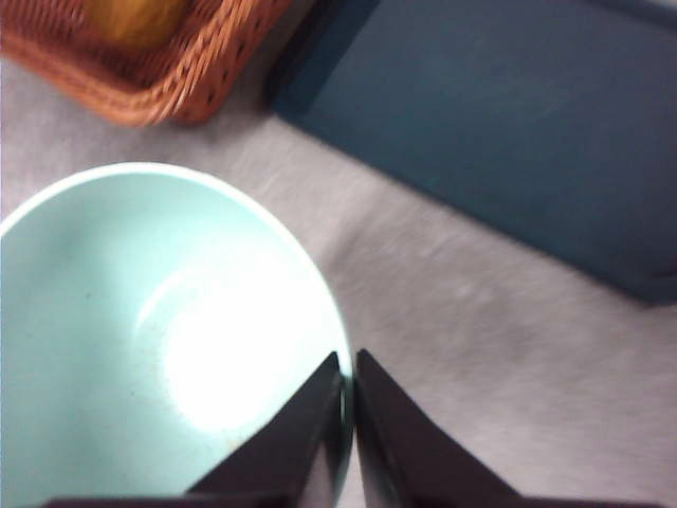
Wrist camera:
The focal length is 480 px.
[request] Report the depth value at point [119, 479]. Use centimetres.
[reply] About 15.7 cm.
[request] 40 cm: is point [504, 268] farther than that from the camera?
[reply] no
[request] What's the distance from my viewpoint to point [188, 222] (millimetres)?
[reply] Around 154 mm.
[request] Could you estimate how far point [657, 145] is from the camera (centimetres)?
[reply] Somewhere near 24.7 cm.
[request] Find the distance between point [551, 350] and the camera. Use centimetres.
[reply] 23.6 cm.
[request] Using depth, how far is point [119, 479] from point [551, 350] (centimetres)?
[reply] Estimated: 19.4 cm.
